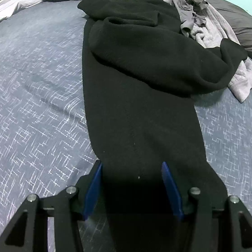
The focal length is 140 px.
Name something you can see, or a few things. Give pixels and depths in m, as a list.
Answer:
- long black fleece garment [140, 113]: 0.146 m
- blue-grey patterned bedspread [21, 113]: 0.143 m
- crumpled grey cloth [219, 36]: 0.327 m

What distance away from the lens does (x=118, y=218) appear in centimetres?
10.3

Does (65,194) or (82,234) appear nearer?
(65,194)

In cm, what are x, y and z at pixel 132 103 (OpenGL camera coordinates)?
(0.7, 2.4, -15.0)

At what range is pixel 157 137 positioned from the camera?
135mm

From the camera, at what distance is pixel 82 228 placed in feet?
0.316

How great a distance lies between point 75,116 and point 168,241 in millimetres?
160

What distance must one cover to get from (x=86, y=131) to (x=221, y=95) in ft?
0.775

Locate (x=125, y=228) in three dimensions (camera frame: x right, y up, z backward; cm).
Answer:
(-0.2, -8.9, -9.7)

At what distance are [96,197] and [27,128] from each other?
11.4 centimetres

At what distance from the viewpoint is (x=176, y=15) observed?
0.259 meters

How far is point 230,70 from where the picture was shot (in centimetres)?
17.2

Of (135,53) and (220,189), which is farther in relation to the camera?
(135,53)

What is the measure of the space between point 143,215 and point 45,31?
1.433 ft

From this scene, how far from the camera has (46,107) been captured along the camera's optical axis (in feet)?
0.496

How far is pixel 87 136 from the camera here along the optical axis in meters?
0.141

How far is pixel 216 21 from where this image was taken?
12.97 inches

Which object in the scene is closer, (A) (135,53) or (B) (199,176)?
(B) (199,176)
